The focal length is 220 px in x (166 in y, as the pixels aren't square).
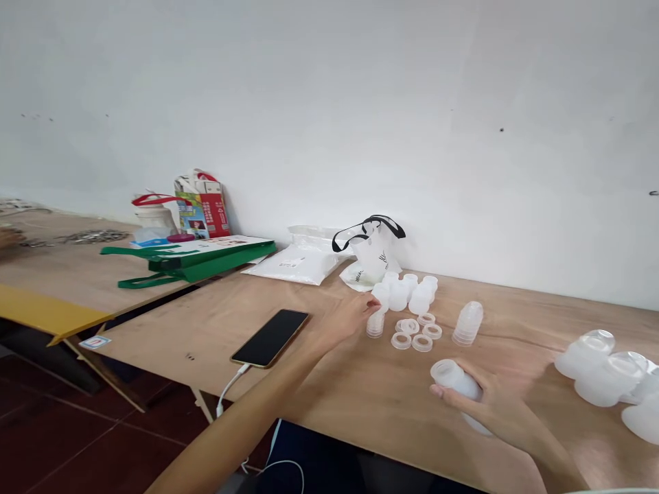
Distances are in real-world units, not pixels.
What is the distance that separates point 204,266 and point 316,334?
0.56 meters

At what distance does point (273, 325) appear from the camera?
1.743 ft

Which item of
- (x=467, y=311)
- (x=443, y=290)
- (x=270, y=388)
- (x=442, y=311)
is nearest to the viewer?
(x=270, y=388)

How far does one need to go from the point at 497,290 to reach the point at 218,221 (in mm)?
1087

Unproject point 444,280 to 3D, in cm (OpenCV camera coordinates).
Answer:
(42.6, 16.3, 73.5)

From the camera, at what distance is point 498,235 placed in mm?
583

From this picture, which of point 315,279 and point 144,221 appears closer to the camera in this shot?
point 315,279

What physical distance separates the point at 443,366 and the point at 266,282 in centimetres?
57.8

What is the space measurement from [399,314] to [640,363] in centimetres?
41.2

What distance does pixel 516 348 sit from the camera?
0.40m

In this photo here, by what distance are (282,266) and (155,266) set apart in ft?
1.29

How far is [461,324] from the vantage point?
0.41 m

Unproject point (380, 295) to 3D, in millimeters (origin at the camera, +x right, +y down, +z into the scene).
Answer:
(131, 164, 535)

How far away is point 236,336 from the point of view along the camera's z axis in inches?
20.63

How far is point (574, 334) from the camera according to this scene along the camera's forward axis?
40.9 cm

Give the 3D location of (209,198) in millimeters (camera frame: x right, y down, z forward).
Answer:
(-434, -242, 961)

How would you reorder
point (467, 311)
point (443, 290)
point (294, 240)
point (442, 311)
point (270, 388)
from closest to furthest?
point (270, 388) → point (467, 311) → point (442, 311) → point (443, 290) → point (294, 240)

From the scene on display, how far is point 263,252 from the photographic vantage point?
0.96 meters

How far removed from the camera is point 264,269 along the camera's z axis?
776 millimetres

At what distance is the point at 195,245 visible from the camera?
0.84 metres

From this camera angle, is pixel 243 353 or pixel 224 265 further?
pixel 224 265

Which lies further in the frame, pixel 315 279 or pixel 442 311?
pixel 315 279

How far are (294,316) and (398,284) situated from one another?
0.27 meters
